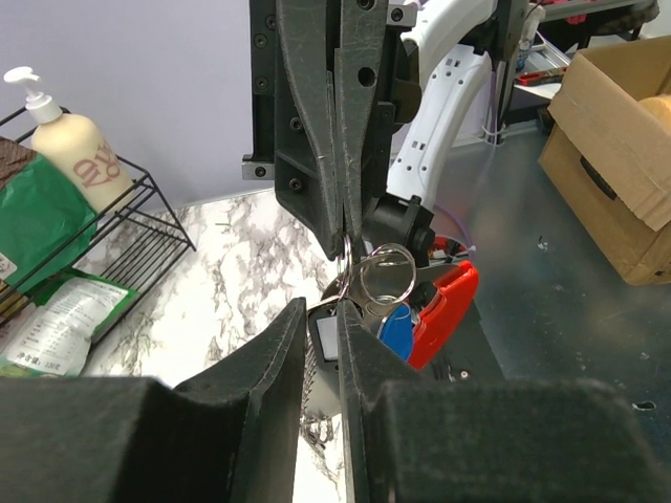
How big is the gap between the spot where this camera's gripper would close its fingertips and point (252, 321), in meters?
0.472

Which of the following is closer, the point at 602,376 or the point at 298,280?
the point at 602,376

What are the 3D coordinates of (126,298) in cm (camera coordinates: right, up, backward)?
(-29.9, -5.9, -57.6)

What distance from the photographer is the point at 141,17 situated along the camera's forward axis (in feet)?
1.925

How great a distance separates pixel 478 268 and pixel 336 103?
0.491m

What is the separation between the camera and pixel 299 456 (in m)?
0.473

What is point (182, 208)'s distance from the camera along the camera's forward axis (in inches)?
30.75

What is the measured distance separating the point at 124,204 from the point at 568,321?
0.627 m

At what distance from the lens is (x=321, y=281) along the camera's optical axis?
0.630 metres

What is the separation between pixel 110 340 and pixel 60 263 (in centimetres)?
15.2

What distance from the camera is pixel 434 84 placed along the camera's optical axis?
49.3 cm

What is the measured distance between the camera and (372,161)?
217 mm

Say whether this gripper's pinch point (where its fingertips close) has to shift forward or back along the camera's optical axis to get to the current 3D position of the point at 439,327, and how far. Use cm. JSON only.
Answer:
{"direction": "forward", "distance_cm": 5.3}

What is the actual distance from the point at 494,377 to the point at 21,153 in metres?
0.622

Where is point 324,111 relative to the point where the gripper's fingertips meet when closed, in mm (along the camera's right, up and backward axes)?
(1, 79, -21)

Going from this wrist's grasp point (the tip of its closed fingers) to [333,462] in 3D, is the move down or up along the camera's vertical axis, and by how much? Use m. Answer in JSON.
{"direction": "down", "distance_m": 0.216}

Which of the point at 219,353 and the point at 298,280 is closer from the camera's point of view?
the point at 219,353

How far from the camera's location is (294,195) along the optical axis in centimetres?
20.8

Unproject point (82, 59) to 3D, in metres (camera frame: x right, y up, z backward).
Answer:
(-0.387, 0.299, -0.614)

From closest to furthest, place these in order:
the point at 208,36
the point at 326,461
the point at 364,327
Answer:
the point at 364,327, the point at 326,461, the point at 208,36

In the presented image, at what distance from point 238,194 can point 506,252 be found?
1.665 feet

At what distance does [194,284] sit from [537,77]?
839 mm

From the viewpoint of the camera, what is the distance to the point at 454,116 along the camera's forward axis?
0.490 meters

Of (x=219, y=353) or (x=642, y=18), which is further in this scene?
(x=642, y=18)

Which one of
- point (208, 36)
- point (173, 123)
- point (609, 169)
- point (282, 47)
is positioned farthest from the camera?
point (173, 123)

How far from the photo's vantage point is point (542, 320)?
544 millimetres

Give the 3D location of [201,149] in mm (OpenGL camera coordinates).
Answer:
(-252, 198, -755)
